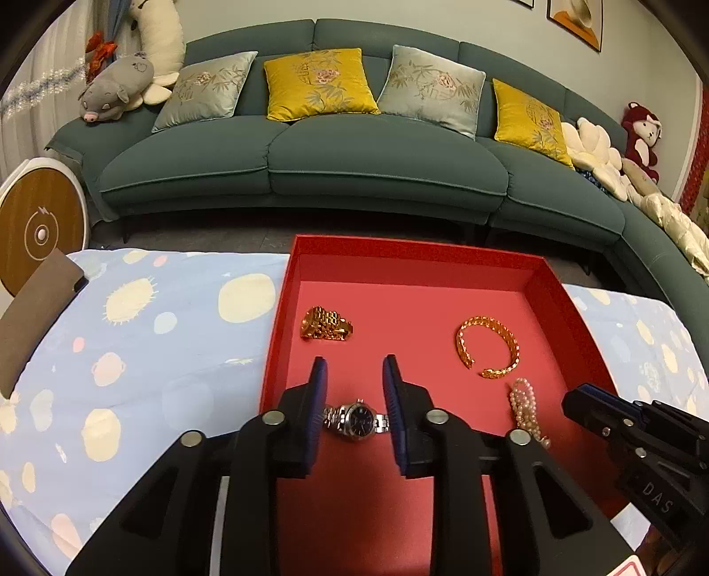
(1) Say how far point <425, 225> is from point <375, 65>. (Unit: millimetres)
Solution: 767 millimetres
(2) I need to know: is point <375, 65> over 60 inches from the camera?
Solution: no
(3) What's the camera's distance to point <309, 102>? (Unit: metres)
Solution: 0.796 metres
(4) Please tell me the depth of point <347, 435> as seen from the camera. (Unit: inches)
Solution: 5.9 inches
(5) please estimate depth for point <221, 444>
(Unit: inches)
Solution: 2.6 inches
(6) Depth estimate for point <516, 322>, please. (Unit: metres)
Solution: 0.230 metres
